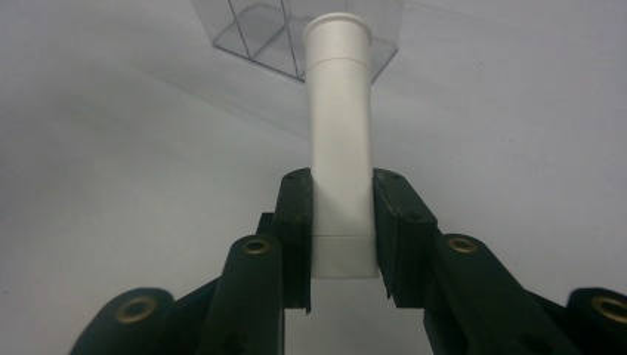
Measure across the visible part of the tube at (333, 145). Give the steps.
Physical size ≈ 1.5 cm
Opposite edges: (313, 146), (369, 144)
Size in the image = √((369 - 313)² + (146 - 144)²) = 56 px
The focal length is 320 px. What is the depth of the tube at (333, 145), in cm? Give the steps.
Depth = focal length × physical size / size in the image = 320 × 1.5 / 56 = 8.6 cm
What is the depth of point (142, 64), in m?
0.232
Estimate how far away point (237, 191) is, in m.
0.170
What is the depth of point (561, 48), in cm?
19.3
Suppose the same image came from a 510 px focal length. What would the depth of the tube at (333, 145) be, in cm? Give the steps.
Depth = focal length × physical size / size in the image = 510 × 1.5 / 56 = 13.7 cm
